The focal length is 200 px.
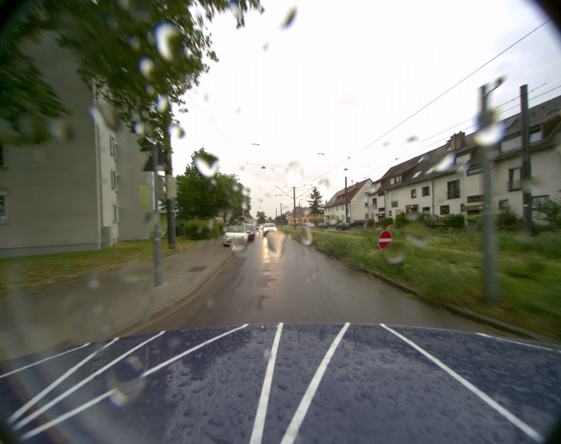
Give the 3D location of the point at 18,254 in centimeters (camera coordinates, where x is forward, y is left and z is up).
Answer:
(985, 1316, -149)

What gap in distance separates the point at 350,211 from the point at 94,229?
47.3 m

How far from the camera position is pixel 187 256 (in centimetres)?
1022

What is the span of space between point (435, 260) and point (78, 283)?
1193 cm

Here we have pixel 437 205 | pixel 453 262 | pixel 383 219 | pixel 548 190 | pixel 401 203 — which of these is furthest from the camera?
pixel 383 219

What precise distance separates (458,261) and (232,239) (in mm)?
11807

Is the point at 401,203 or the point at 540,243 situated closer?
the point at 540,243

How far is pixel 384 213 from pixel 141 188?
3535cm

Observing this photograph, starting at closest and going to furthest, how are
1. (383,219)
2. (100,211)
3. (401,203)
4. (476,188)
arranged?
(100,211) < (476,188) < (401,203) < (383,219)

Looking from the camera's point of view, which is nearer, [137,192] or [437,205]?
[137,192]

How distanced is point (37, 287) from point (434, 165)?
121 ft

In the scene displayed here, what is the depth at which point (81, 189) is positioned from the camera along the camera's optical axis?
1106 cm

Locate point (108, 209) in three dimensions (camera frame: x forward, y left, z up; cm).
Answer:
(1402, 1235, 105)

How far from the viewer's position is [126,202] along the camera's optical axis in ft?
57.2

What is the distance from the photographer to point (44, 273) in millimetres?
6200

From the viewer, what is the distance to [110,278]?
622 cm

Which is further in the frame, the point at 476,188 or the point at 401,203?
the point at 401,203

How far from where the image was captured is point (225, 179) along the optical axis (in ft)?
199

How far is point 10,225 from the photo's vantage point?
31.9ft

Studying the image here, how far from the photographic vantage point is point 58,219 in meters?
10.6

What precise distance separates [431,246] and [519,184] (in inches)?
536

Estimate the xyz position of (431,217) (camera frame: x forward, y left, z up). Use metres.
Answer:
(24.65, -18.79, 0.87)

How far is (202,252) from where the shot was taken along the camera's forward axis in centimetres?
1182
